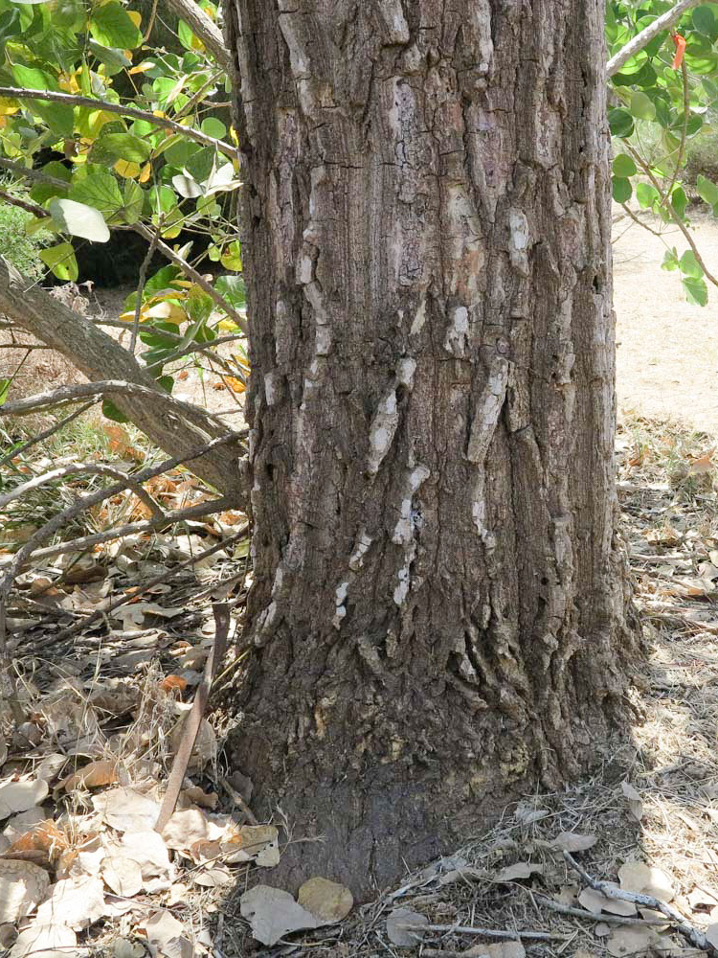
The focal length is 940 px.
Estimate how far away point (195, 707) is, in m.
1.460
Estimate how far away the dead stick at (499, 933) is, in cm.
123.3
